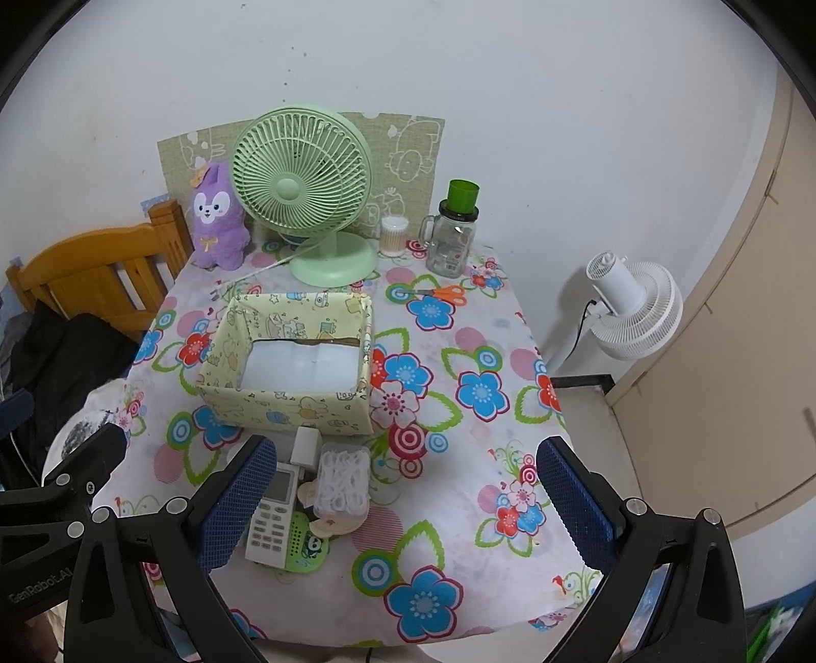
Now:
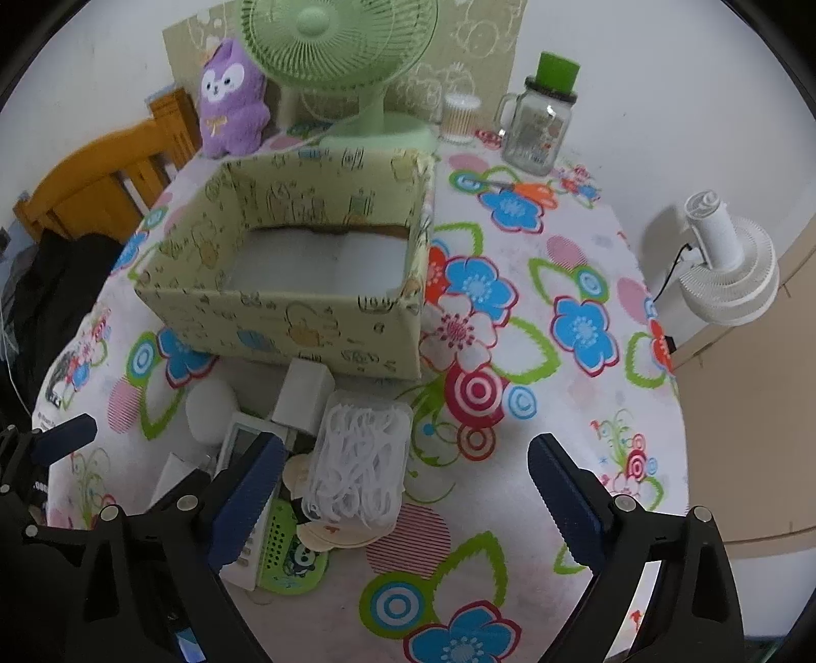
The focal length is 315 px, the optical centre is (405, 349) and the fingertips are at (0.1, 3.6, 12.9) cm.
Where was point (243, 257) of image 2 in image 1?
[251, 361]
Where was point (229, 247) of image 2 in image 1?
[243, 355]
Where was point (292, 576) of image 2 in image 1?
[307, 558]
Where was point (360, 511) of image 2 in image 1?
[346, 506]
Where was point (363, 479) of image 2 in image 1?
[346, 489]
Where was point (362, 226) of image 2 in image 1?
[329, 339]
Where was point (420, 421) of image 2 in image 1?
[375, 458]
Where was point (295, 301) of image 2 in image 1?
[305, 396]
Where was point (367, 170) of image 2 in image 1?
[331, 306]
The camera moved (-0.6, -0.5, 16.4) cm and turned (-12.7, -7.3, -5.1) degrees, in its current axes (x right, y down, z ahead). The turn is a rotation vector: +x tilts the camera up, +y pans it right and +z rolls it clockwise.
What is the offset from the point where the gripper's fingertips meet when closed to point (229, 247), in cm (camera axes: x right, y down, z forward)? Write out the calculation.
In image 1: (243, 355)
Lens distortion: too large to triangulate
Depth ~ 25.1 cm
Right of the camera ~ -16.5 cm
Down from the camera ~ -9.5 cm
From the fingertips = (right, down, depth) - fingertips = (-16.5, -9.5, 25.1) - (0.1, 3.6, 12.9) = (-16.6, -13.1, 12.2) cm
Would the fingertips close on that exact spot? no
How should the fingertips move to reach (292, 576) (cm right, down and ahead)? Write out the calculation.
In image 1: (307, 558)
Lens distortion: large, but it mostly cancels out here
Corrected for the turn = (307, 558) rotated by (12.7, 7.3, 5.1) degrees = (345, 458)
Shift in y = 458 - 576 = -118 px
Pixels from centre = 458 - 349 = 109 px
Depth = (focal length * move down - pixels from centre * move ahead) / shift = (315 * (-0.5) - 109 * 16.4) / (-118) = (-157.5 - 1787.6) / (-118) = -1945.1 / (-118) = 16.5 cm
Right of the camera ~ -7.8 cm
Down from the camera ~ 15.7 cm
From the fingertips = (right, down, depth) - fingertips = (-7.8, 15.7, 16.5) - (0.1, 3.6, 12.9) = (-7.9, 12.1, 3.6) cm
Would the fingertips close on that exact spot? no
